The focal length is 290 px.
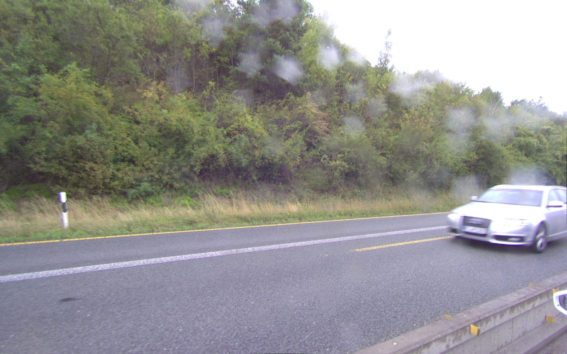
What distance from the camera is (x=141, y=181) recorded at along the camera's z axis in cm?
1053

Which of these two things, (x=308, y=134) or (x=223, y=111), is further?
(x=308, y=134)

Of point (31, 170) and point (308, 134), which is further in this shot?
point (308, 134)

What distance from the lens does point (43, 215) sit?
827cm

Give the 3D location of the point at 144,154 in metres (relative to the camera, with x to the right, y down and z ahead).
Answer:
(-5.38, -0.91, 11.05)

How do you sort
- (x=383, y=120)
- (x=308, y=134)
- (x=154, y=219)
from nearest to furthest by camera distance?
(x=154, y=219) → (x=308, y=134) → (x=383, y=120)

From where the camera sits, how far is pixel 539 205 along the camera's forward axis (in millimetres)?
7177

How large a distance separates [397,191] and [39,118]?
57.4ft

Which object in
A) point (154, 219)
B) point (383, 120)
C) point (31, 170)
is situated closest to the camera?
point (154, 219)

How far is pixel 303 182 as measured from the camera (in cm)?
1369

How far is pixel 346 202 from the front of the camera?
13162mm

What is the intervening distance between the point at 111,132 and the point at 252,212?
5813 mm

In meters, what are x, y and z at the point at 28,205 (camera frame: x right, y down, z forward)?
(-7.68, 0.77, 8.69)

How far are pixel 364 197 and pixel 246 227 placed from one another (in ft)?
32.1

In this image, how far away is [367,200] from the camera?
1368 cm

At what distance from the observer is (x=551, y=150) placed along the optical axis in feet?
107

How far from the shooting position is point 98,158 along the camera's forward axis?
9894 millimetres

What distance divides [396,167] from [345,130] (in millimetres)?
4098

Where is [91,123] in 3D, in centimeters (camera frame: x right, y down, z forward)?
(-671, -185, 1006)

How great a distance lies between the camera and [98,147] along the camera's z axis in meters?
10.1

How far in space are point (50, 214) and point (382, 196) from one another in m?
14.6

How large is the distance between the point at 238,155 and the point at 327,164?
6.08m

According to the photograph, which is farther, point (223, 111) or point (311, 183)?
point (311, 183)
